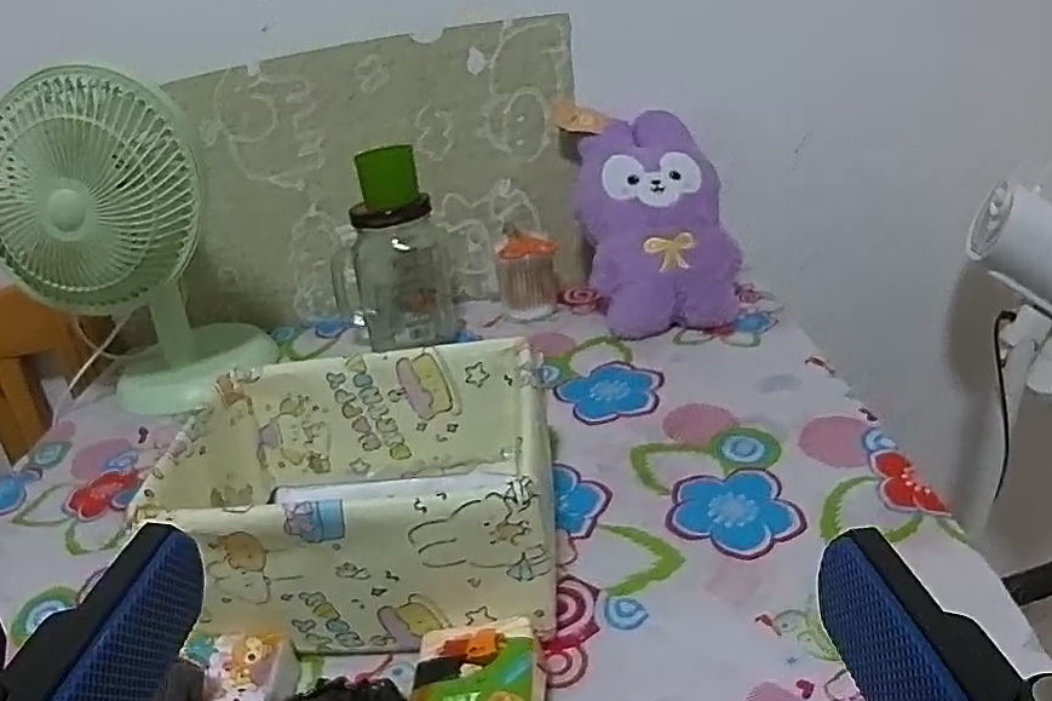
If the green cap at [390, 182] and the green desk fan at [87, 187] swapped places, on which side of the green desk fan at [87, 187] would the green cap at [390, 182] then be in the image, right or left?
left
If the green cap at [390, 182] were pushed straight toward the green desk fan at [87, 187], which way would it move from the camera's view, right or left?
left
